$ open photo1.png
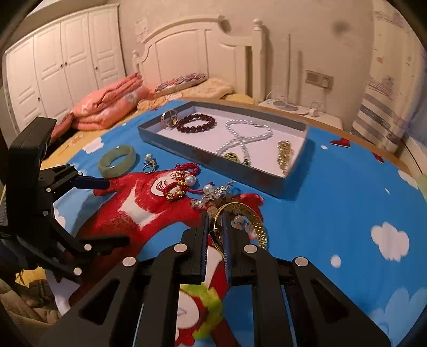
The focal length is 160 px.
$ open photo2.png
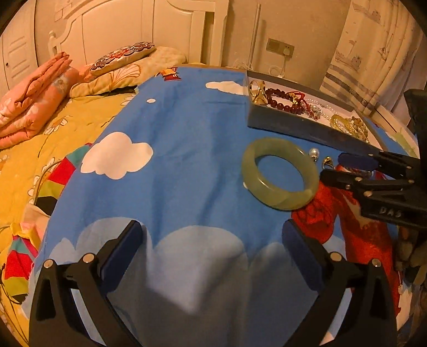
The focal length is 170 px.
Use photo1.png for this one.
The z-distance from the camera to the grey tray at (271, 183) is 17.6cm.
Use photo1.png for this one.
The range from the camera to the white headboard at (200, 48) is 98.1cm.
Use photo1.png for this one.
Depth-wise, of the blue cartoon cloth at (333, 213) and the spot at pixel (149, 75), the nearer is the blue cartoon cloth at (333, 213).
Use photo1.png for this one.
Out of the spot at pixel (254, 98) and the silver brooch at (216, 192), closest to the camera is the silver brooch at (216, 192).
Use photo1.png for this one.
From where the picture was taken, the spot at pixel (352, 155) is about 23.1cm away.
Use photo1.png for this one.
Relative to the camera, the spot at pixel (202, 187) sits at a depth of 20.7cm.
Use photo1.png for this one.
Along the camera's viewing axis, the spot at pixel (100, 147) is 32.6cm out.
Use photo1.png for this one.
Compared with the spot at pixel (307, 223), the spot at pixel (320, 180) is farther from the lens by 4.4cm.
